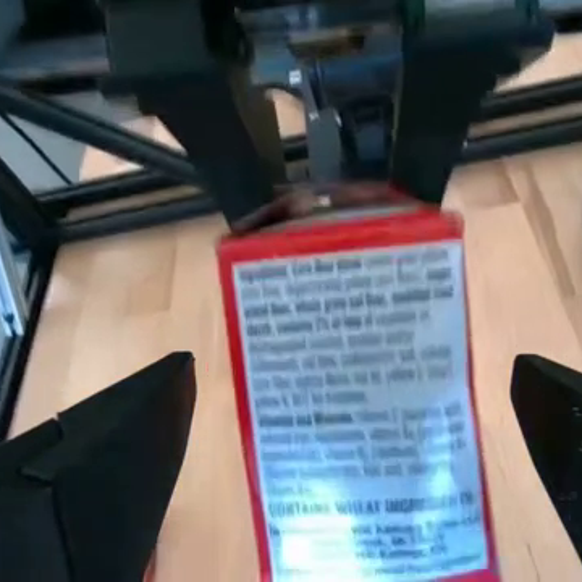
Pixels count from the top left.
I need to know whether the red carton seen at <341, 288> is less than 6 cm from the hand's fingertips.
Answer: Yes
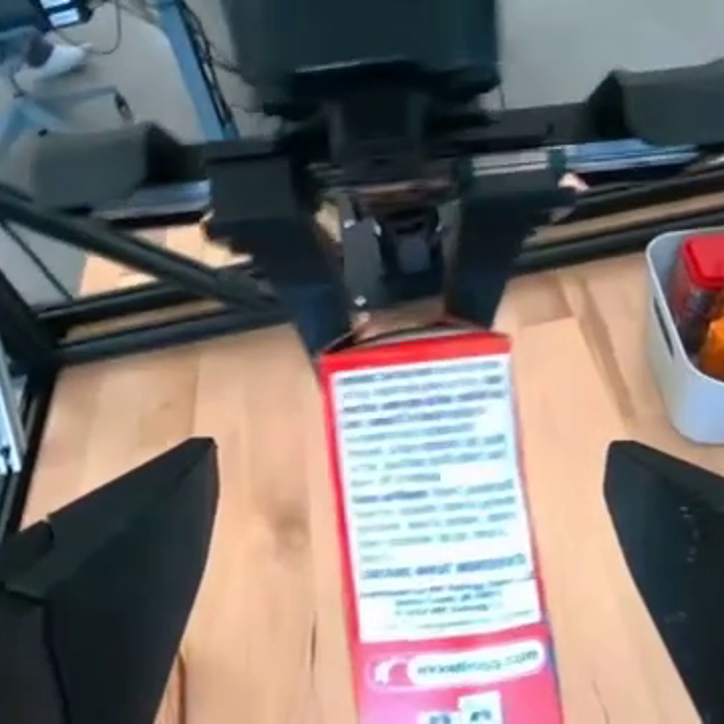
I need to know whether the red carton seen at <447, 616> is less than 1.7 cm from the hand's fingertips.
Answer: No
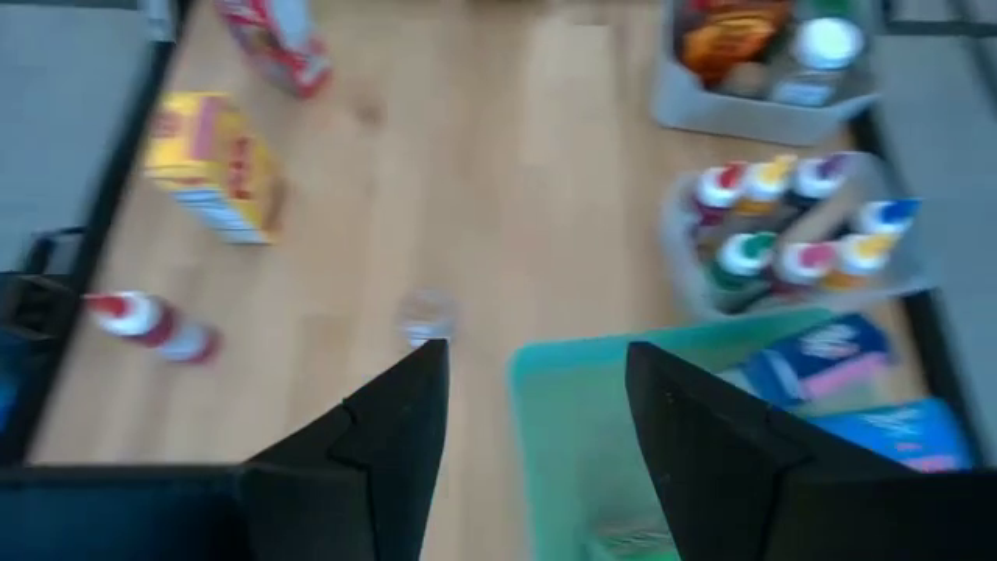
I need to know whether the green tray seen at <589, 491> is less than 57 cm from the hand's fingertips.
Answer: Yes
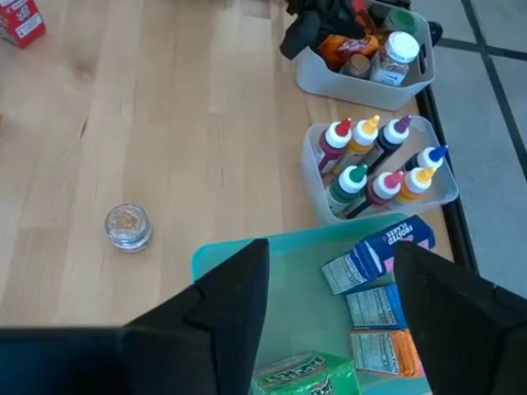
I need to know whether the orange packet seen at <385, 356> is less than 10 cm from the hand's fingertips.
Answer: No
